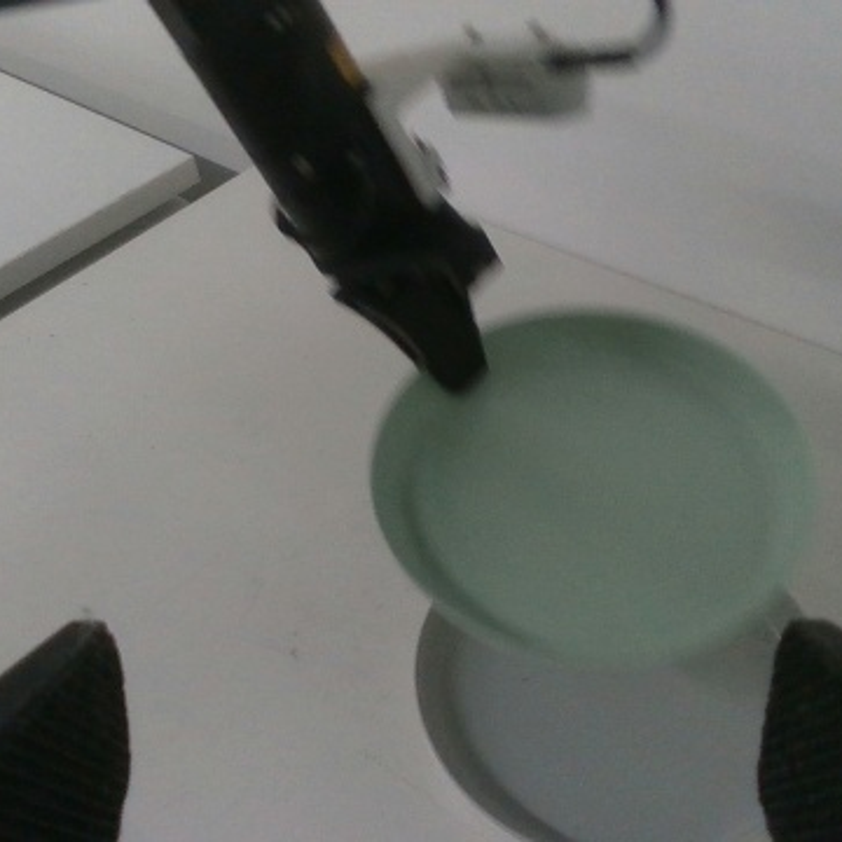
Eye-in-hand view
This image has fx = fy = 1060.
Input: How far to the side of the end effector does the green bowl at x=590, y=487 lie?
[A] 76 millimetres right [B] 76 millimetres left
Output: A
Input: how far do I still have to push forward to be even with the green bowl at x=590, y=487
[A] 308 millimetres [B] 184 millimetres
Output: A
